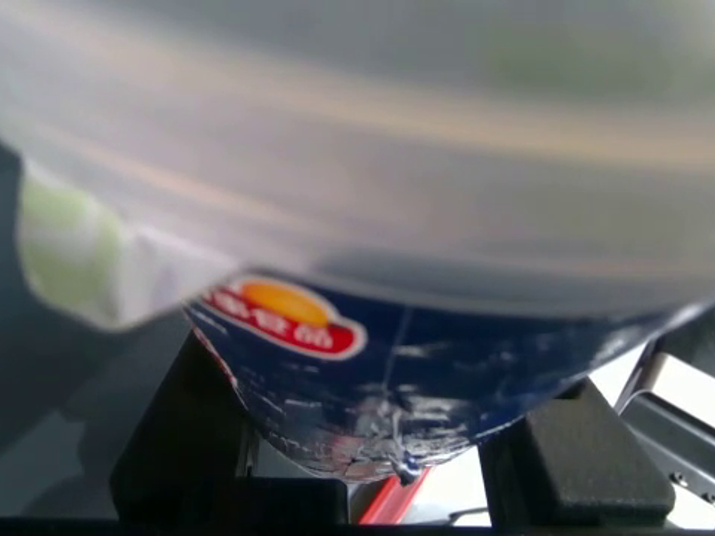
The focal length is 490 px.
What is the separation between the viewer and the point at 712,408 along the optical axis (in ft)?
1.249

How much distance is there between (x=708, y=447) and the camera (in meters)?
0.374

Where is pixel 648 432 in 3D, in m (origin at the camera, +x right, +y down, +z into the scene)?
(0.223, 0.127, 0.386)

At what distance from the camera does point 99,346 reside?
22.9 cm

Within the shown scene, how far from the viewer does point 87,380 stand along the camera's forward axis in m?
0.219

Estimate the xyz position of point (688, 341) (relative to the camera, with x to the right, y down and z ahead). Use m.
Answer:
(0.270, 0.061, 0.415)

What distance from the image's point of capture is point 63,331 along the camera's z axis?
0.745 ft

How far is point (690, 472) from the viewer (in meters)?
0.375

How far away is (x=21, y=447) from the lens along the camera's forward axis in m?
0.197

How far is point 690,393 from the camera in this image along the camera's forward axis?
0.386 meters

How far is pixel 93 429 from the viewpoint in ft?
0.683
